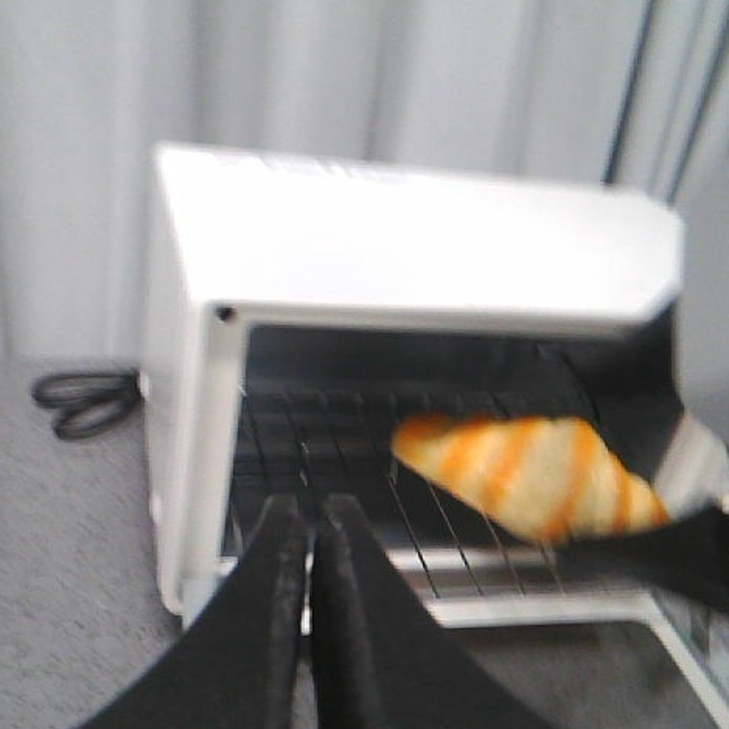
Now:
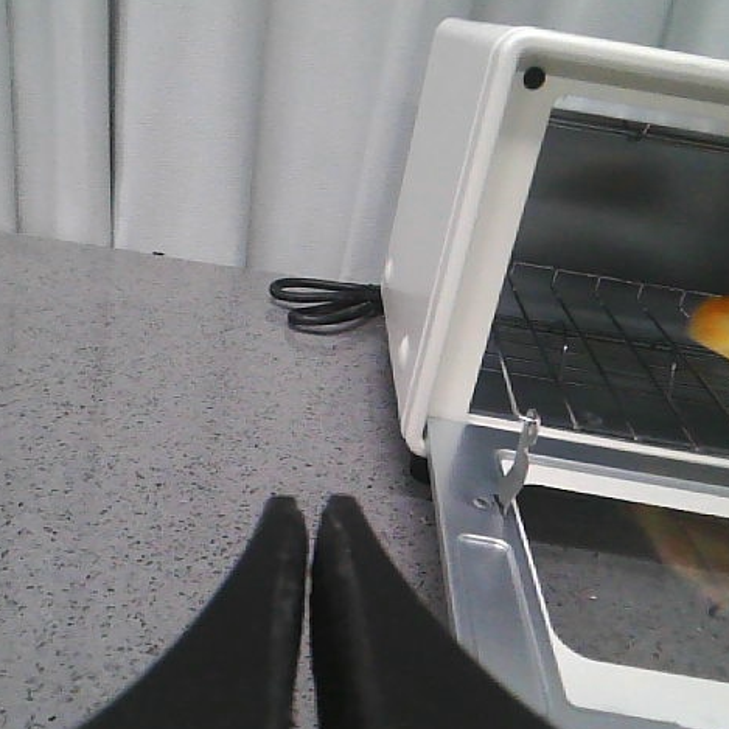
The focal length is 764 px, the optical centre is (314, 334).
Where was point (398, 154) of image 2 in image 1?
[147, 238]
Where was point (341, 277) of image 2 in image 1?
[107, 351]
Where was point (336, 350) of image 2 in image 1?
[102, 456]
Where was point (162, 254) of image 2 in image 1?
out of view
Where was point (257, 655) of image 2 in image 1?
on the gripper
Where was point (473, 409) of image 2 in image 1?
[223, 553]
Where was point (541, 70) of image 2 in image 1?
[234, 311]
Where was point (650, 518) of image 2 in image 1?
hidden
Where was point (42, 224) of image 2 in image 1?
out of view
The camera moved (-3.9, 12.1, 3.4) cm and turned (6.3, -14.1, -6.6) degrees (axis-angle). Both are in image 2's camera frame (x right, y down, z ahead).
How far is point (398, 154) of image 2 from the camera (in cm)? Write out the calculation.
Match in image 1: (147, 238)
Lens distortion: small
With the camera's turn undone = (147, 238) rotated by (-6.3, 14.1, 6.6) degrees = (345, 317)
Disparity in y = 317 - 154 = 163 px
Pixels from centre = 317 - 334 = -17 px
Depth = (focal length * move down - pixels from centre * move ahead) / disparity = (764 * 12.1 - (-17) * 3.4) / 163 = (9244.4 - (-57.8)) / 163 = 9302.2 / 163 = 57.1 cm
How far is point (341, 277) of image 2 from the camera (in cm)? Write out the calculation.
Match in image 1: (107, 351)
Lens distortion: small
With the camera's turn undone = (107, 351) rotated by (-6.3, 14.1, 6.6) degrees = (294, 421)
Disparity in y = 421 - 277 = 144 px
Pixels from centre = 421 - 334 = 87 px
Depth = (focal length * move down - pixels from centre * move ahead) / disparity = (764 * 12.1 - 87 * 3.4) / 144 = (9244.4 - 295.8) / 144 = 8948.6 / 144 = 62.1 cm
